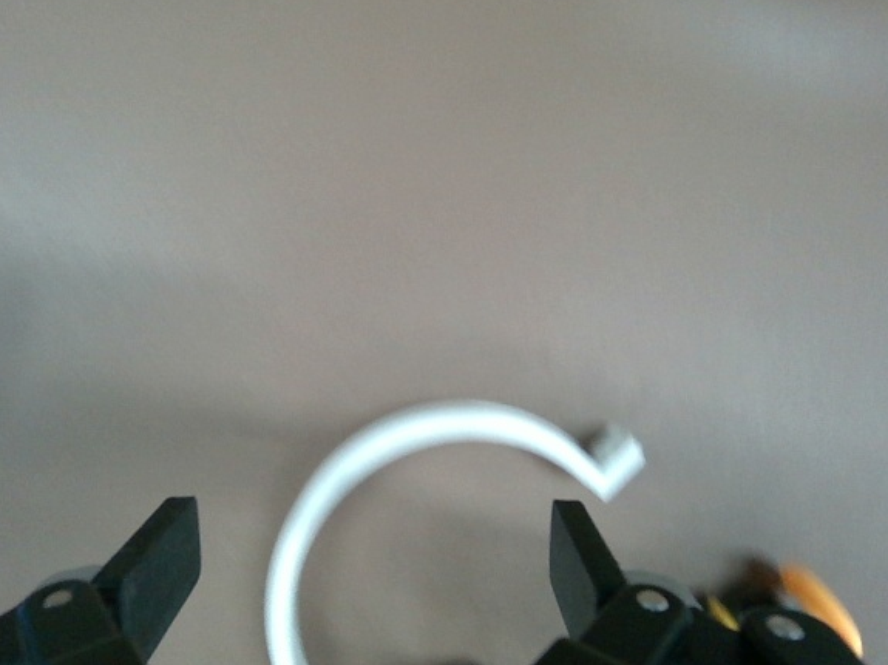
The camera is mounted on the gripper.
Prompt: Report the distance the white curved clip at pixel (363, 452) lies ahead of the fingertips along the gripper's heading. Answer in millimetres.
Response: Estimated 74 millimetres.

